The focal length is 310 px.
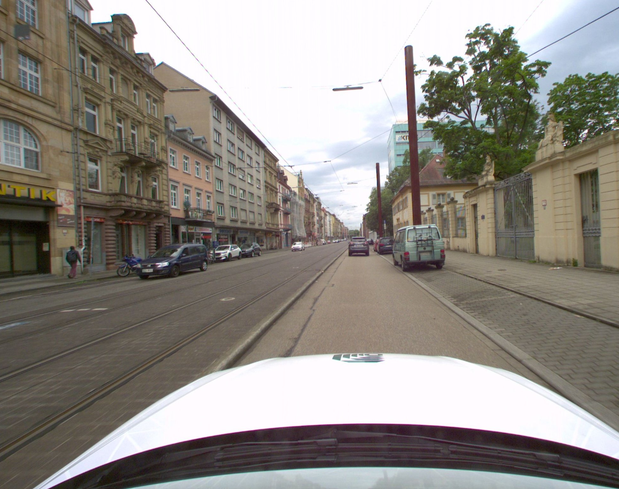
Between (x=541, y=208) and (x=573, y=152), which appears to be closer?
(x=573, y=152)

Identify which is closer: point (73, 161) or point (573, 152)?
point (573, 152)

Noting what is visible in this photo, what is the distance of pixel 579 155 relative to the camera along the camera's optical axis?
8802mm

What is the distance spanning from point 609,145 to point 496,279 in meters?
4.95

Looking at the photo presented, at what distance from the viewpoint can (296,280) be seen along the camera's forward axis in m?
11.1

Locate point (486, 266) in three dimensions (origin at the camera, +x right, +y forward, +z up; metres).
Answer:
(7.37, 11.89, -0.91)

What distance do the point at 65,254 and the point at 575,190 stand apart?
22878mm

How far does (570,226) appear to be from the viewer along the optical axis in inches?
371

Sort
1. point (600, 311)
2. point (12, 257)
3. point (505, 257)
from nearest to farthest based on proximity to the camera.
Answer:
1. point (600, 311)
2. point (505, 257)
3. point (12, 257)

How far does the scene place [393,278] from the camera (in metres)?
11.4

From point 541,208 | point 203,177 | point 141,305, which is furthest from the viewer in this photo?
point 203,177

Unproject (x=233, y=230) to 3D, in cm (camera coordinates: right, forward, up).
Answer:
(-970, 4295, 183)

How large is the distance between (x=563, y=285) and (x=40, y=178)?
76.8 feet

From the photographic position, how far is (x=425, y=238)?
12.6m

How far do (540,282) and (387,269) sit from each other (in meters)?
7.49

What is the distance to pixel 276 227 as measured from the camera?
64.6 meters

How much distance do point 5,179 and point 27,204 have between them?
51.5 inches

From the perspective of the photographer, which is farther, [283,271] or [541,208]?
[283,271]

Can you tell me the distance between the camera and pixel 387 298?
25.5ft

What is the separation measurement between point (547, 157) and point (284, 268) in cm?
1266

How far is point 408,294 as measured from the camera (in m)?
7.97

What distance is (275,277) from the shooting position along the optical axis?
1212 cm

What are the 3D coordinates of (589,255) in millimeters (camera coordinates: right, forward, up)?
(9492, 9171, -377)
